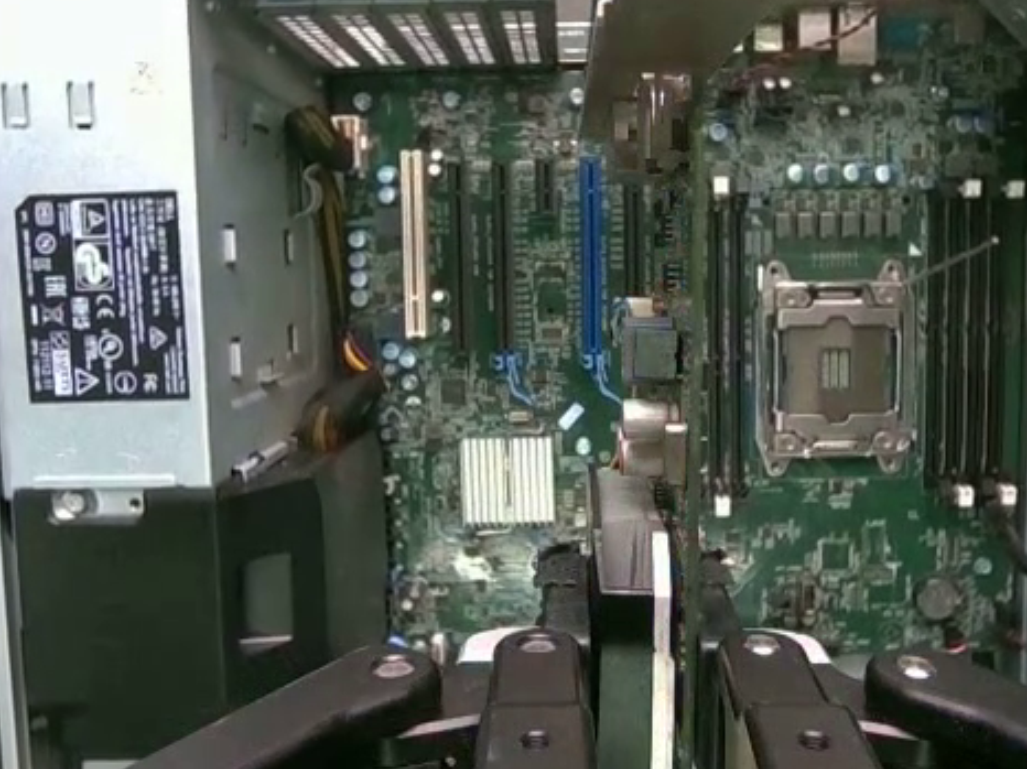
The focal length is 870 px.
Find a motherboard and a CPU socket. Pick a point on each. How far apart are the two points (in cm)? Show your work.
Motherboard: at (860, 278), depth ≈ 41.1 cm
CPU socket: at (831, 338), depth ≈ 41.1 cm
Gap in the image plane ≈ 3.1 cm
Depth gap = 41.1 − 41.1 = 0.0 cm
Total distance = √(gap in the image plane² + depth gap²) = √(3.1² + 0.0²) = 3.1 cm
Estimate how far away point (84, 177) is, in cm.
26.3
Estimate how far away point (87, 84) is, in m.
0.261
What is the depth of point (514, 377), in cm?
40.7
